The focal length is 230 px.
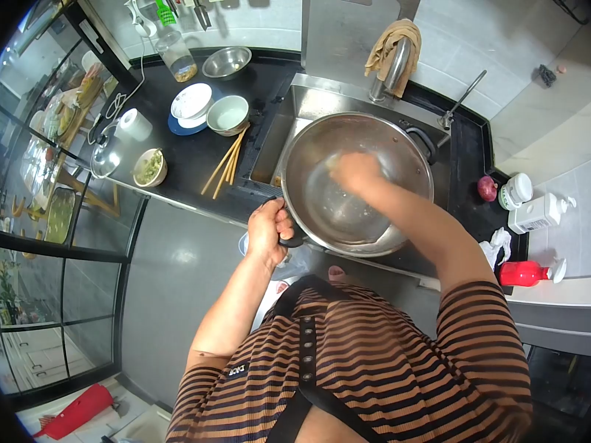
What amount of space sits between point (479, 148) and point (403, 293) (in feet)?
2.736

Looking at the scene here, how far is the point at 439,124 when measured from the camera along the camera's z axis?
57.5 cm

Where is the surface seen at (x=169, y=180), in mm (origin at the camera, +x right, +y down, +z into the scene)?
(-379, -123, 601)

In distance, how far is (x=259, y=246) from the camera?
32.0cm

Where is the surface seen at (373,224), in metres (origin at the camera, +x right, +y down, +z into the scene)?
(0.158, 0.006, 0.444)

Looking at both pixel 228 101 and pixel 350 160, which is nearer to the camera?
pixel 350 160

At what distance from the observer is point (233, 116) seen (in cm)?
56.8

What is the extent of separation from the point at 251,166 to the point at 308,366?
493 mm

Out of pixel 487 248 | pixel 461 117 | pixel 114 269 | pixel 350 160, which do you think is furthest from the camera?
pixel 114 269

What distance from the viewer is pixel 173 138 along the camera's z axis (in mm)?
619

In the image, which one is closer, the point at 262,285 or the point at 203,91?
the point at 262,285

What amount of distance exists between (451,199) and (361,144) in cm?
32.5

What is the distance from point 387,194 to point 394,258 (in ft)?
0.876

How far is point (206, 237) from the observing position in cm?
139.2

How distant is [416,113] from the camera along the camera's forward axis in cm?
59.8

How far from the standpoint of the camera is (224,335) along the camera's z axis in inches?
11.65

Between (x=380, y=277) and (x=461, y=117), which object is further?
(x=380, y=277)

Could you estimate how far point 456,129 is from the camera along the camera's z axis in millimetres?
567

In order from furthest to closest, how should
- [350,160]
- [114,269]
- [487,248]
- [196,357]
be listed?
[114,269] → [487,248] → [350,160] → [196,357]

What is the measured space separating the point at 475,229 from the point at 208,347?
0.707m

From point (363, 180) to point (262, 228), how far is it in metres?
0.185

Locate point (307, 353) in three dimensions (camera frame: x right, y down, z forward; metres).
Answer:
(0.012, 0.154, 0.235)

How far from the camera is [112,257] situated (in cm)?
127.2
